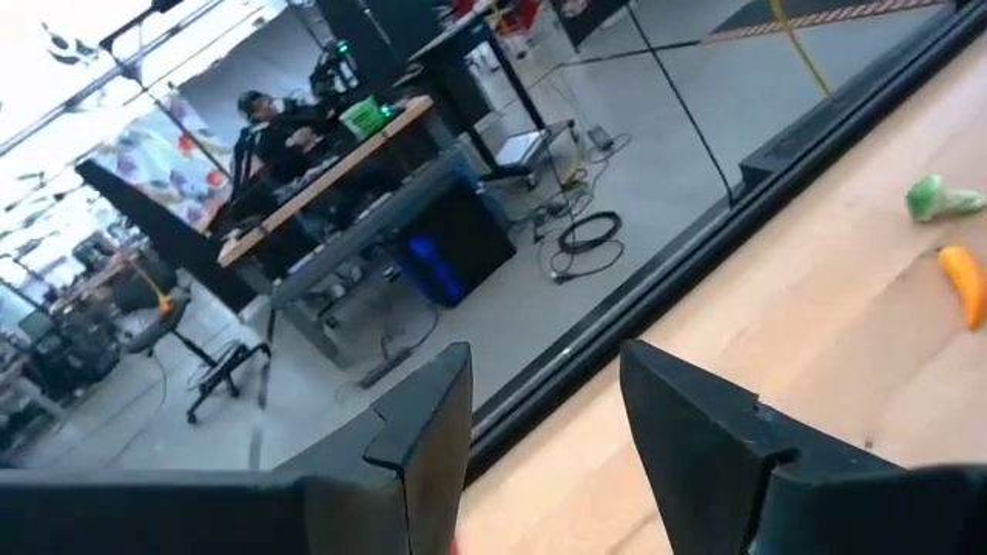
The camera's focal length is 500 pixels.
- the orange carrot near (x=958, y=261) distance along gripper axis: 17.0 cm
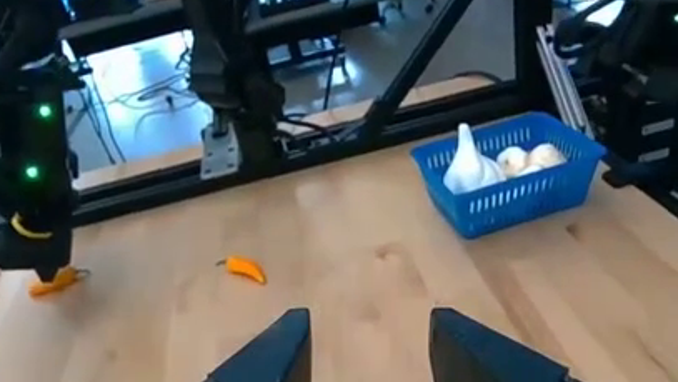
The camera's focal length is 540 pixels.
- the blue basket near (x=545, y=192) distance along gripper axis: 38.5 cm
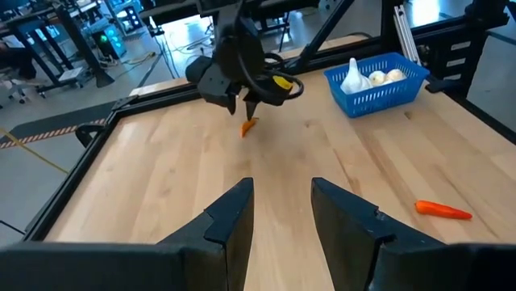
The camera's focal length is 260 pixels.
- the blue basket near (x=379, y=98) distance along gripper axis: 36.2 cm
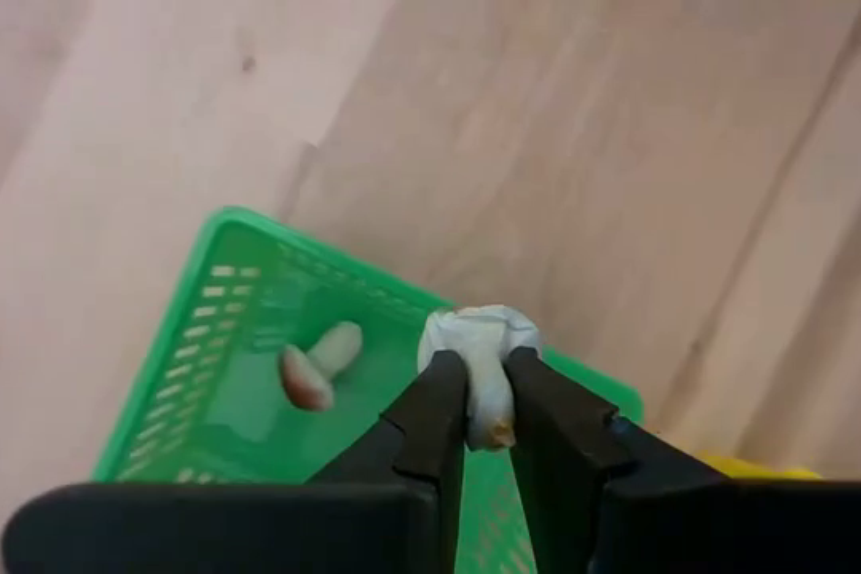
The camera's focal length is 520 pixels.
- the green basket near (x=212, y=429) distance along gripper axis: 7.7 cm
